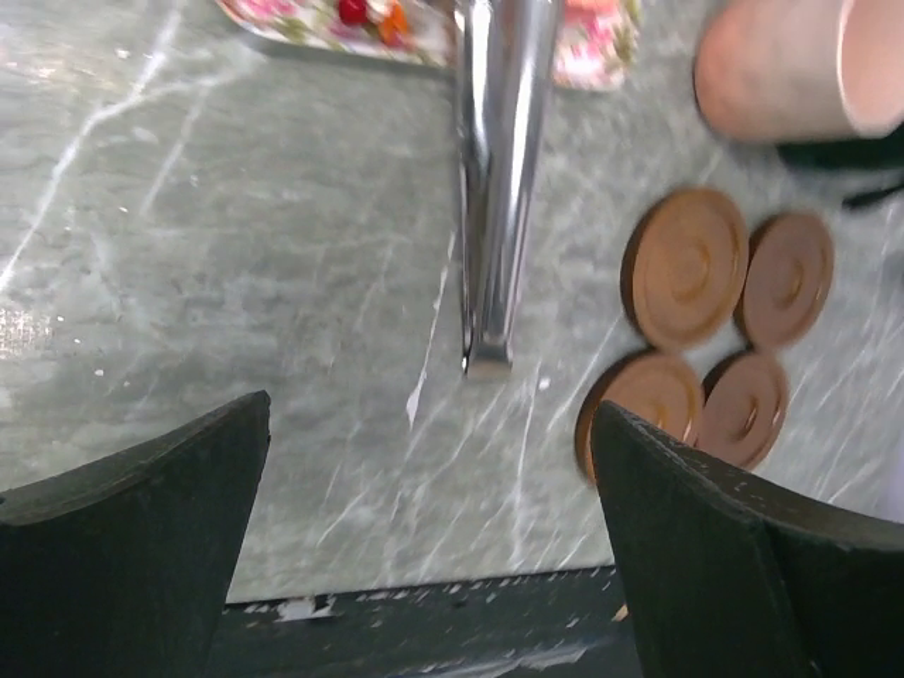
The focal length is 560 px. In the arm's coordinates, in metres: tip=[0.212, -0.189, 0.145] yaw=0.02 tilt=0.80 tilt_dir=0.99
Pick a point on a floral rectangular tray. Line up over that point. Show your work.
Floral rectangular tray: at (598, 36)
Where the gripper would land: (296, 319)
Gap right in the picture ≈ 0.167 m
Gap up in the picture ≈ 0.143 m
Picture right, in the arm's axes = (cos(yaw), sin(yaw)) = (cos(0.02), sin(0.02)) = (1.000, 0.020)
Picture up, in the arm's axes = (-sin(yaw), cos(yaw)) = (-0.020, 1.000)
Move = gap right · picture right + gap up · picture up = 0.167 · (1.000, 0.020) + 0.143 · (-0.020, 1.000) = (0.164, 0.146) m
New position = tip + move = (0.212, -0.189) + (0.164, 0.146) = (0.376, -0.043) m
Length of the move = √(0.164² + 0.146²) = 0.220 m
Lined up already (within 0.02 m)? 0.220 ≥ 0.02, so no
